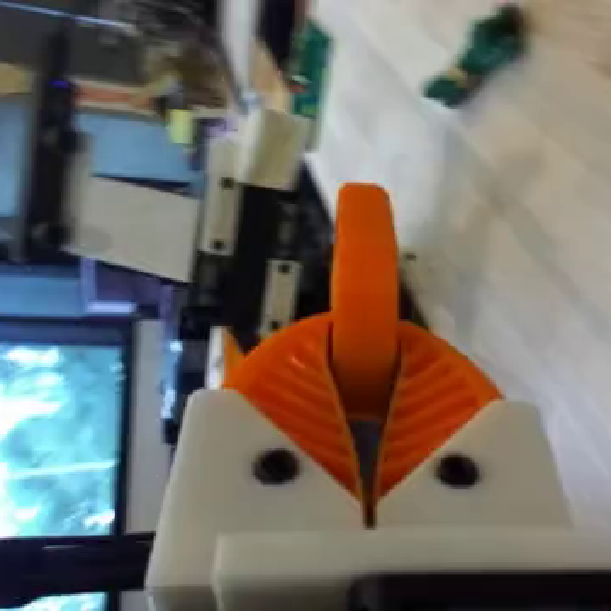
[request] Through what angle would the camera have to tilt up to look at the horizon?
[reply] 14 degrees
